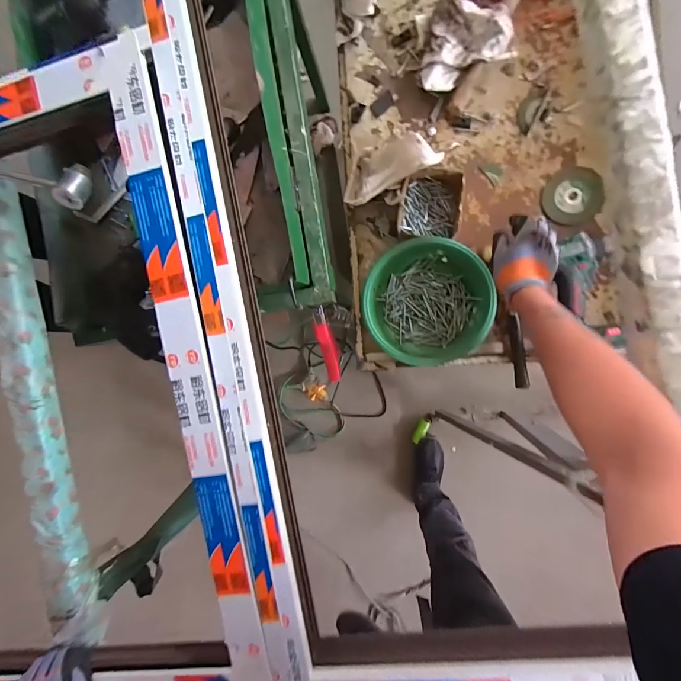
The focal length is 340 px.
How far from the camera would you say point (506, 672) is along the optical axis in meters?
0.42

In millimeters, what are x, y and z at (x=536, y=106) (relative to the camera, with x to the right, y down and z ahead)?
(361, -431, 627)

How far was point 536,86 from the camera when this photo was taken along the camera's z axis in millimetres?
631

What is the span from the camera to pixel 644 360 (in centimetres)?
42.3

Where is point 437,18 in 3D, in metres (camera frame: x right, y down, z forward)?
(0.175, -0.581, 0.615)

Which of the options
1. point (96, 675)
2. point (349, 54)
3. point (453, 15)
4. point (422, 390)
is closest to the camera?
point (96, 675)

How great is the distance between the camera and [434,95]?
65.5 centimetres

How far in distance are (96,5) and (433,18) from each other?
610 millimetres

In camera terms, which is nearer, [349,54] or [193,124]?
[193,124]

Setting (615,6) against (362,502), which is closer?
(615,6)

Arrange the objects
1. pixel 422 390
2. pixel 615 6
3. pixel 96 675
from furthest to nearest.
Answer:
pixel 422 390
pixel 96 675
pixel 615 6

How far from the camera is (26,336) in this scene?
0.56m

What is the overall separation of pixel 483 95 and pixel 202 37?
50.2 centimetres

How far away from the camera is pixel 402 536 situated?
1.34 meters

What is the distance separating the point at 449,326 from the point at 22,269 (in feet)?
2.47

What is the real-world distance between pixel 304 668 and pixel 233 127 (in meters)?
0.82

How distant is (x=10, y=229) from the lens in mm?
565

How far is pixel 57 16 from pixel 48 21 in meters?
0.02

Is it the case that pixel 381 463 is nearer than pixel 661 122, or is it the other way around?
pixel 661 122

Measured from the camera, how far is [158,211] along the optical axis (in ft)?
1.34

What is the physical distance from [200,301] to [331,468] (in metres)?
1.09

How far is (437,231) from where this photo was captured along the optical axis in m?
0.65

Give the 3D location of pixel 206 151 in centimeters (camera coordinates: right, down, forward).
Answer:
(-16.7, -23.5, 42.4)
